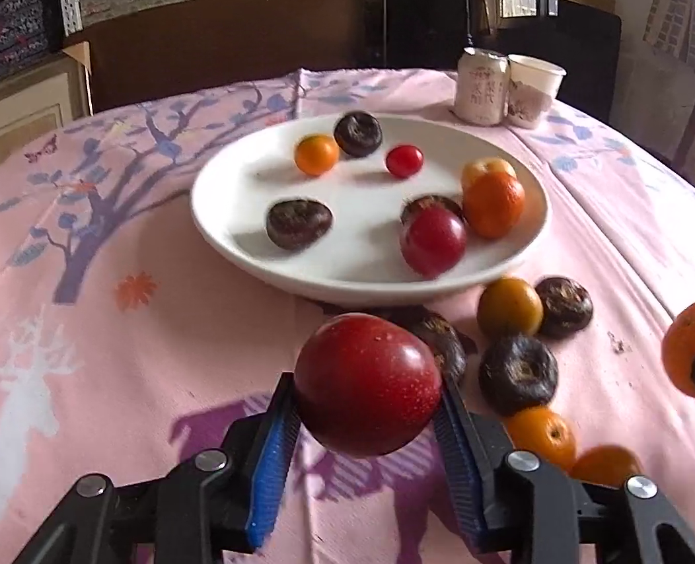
**Question:** Depth reading at the can seen at (481,85)? (Unit: cm)
**Answer:** 42.1

**Question:** Depth reading at pixel (690,214)? (Unit: cm)
**Answer:** 31.0

**Question:** Depth reading at the dark red plum seen at (364,378)? (Unit: cm)
**Answer:** 9.7

